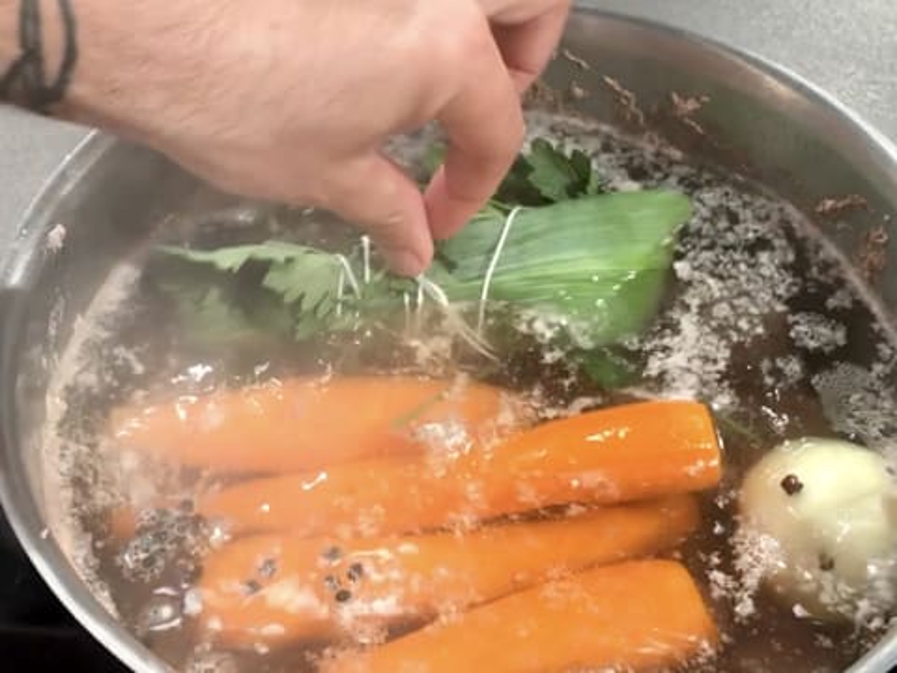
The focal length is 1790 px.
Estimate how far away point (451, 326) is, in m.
0.582
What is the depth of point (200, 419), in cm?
55.9
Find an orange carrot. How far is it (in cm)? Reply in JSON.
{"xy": [490, 477], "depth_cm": 54.1}
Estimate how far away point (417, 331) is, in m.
0.584
